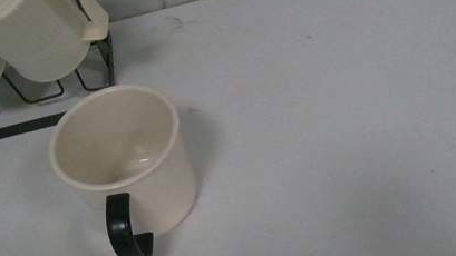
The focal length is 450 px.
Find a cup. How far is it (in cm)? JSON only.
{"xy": [127, 157], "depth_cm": 40.0}
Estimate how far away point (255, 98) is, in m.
0.422
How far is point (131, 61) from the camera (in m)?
0.485
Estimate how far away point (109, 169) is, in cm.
38.8
